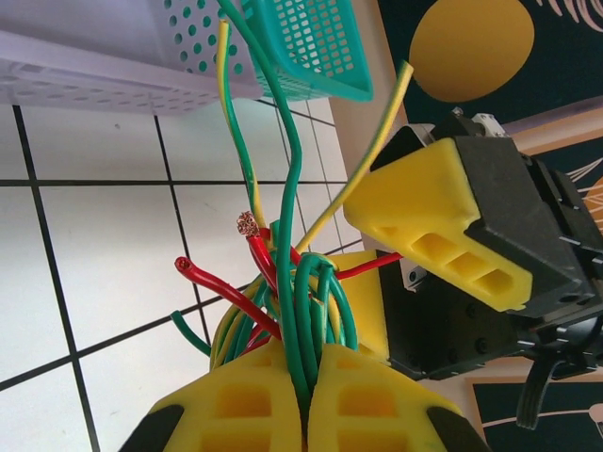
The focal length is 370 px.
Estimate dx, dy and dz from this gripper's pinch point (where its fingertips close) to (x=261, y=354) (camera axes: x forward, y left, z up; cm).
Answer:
(-0.9, 1.0, 0.5)

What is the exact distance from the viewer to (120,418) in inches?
8.69

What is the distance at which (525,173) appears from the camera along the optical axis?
126 millimetres

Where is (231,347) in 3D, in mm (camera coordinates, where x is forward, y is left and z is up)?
(113, 21, -36)

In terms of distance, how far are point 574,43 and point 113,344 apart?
673 mm

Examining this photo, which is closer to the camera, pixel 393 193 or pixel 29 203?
pixel 393 193

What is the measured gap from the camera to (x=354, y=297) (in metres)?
0.17

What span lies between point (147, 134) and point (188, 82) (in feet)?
0.29

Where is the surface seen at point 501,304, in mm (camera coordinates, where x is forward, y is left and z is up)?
(119, -65, -25)

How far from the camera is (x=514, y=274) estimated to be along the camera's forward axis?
109 millimetres

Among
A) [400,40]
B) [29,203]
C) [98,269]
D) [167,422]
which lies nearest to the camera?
[167,422]

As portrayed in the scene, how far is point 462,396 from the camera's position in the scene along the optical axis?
0.65 meters

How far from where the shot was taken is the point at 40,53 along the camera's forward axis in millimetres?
142

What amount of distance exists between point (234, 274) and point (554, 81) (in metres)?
0.54

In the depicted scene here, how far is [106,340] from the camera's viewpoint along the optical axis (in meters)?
0.22

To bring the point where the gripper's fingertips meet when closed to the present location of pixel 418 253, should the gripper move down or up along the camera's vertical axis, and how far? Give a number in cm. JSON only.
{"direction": "up", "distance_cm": 2.6}

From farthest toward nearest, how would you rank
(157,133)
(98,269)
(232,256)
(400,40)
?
(400,40)
(232,256)
(157,133)
(98,269)

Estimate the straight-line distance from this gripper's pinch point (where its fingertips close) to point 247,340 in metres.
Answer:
0.03

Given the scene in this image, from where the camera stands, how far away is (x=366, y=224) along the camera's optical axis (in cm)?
11.4

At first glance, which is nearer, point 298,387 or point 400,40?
point 298,387

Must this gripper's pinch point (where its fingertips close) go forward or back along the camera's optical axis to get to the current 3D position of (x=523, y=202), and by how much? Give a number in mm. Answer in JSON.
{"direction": "forward", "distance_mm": 21}

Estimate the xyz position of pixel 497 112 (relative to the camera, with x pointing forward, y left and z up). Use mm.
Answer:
(578, -308, 181)

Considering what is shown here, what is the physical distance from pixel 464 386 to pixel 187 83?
0.66 m

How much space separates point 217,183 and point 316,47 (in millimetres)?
266

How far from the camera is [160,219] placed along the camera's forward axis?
0.28 meters

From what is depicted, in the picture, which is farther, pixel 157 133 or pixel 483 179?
pixel 157 133

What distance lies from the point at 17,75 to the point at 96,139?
0.261 feet
